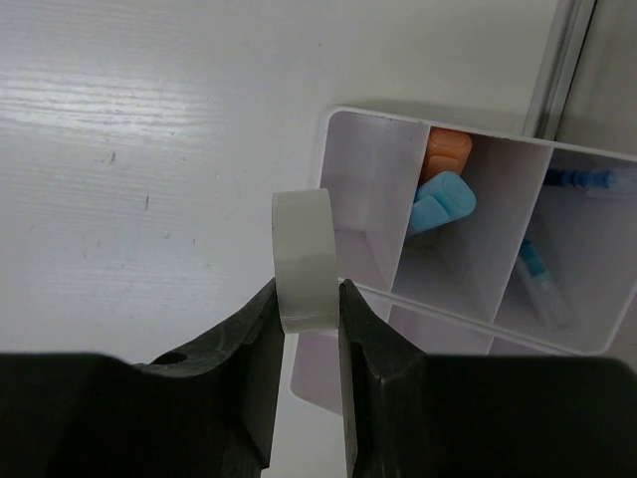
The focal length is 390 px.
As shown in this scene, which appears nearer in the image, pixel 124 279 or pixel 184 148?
pixel 184 148

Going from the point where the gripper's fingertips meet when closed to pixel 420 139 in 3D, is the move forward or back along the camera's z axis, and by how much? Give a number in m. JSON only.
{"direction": "forward", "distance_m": 0.041}

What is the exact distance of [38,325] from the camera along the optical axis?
308 millimetres

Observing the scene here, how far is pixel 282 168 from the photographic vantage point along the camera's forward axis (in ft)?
0.91

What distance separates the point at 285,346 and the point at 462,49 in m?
0.26

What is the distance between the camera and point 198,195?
28.1 cm

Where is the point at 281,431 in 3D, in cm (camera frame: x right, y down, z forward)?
(-4.3, 18.4, 36.5)

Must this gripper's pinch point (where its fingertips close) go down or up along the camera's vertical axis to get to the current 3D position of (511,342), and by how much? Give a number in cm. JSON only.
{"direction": "down", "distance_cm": 3.8}

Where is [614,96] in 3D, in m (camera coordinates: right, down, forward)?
(0.207, -0.101, 0.278)

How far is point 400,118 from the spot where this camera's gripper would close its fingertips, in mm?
96

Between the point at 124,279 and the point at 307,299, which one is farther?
the point at 124,279

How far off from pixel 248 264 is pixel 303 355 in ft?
0.27

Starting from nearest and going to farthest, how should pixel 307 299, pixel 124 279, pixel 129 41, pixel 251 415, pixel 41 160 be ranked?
1. pixel 251 415
2. pixel 307 299
3. pixel 129 41
4. pixel 41 160
5. pixel 124 279

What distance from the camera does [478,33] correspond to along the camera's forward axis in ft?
0.84

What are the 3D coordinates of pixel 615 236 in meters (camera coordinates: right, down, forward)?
(0.137, 0.000, 0.183)

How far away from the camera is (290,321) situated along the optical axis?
13.5 cm

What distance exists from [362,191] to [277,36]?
11.7 cm

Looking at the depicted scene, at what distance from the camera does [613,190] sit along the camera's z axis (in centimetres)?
18.1

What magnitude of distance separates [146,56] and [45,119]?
0.08 metres

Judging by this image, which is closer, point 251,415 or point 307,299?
point 251,415

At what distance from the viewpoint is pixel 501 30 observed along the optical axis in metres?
0.26

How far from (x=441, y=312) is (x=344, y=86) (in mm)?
159

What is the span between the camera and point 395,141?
233 millimetres

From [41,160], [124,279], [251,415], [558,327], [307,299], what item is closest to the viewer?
[251,415]

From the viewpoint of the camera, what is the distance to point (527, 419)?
3.1 cm

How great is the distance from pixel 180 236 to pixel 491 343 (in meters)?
0.22

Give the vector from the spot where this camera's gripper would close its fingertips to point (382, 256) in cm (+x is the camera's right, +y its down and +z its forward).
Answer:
(3.9, -0.7, 8.3)
